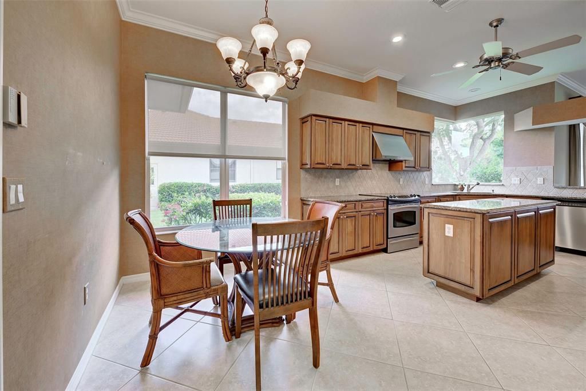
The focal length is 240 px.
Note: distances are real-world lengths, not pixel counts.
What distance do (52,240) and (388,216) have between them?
3979 mm

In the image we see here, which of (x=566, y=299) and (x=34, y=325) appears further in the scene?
(x=566, y=299)

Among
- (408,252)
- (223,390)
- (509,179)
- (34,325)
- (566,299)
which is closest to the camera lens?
(34,325)

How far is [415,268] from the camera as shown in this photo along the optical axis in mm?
3363

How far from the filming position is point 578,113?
3809mm

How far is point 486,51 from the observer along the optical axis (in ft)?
9.11

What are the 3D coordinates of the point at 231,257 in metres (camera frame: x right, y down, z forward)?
(-0.53, 0.54, 2.10)

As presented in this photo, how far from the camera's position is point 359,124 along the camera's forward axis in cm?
413

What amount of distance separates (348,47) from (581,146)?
4816mm

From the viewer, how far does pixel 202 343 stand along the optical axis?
1842mm

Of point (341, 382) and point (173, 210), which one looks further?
point (173, 210)

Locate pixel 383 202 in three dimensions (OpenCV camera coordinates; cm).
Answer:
(149, 12, 403)

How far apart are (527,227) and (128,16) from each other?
5.19 meters

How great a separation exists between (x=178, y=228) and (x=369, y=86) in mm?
4060

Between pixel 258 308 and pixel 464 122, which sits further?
pixel 464 122

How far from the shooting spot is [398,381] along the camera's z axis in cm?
148

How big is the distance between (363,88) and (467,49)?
5.31 feet

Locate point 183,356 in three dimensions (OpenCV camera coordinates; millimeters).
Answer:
(-767, 1127, 1703)

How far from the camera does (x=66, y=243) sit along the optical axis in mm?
1396

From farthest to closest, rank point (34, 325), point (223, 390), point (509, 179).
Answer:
point (509, 179) → point (223, 390) → point (34, 325)

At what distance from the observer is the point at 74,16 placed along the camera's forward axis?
1.51 meters

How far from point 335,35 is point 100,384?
13.6ft

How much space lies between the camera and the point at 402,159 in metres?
4.41
